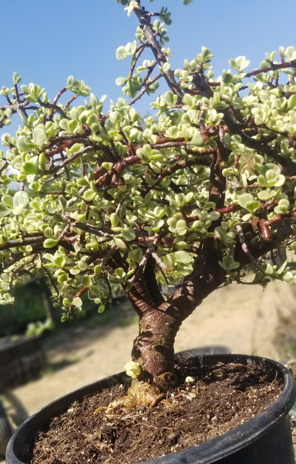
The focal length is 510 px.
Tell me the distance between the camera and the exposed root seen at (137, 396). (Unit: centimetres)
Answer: 54.8
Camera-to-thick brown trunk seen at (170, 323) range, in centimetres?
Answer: 55.7
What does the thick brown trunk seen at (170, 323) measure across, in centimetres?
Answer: 3.9
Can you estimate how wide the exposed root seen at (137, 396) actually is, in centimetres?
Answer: 2.9
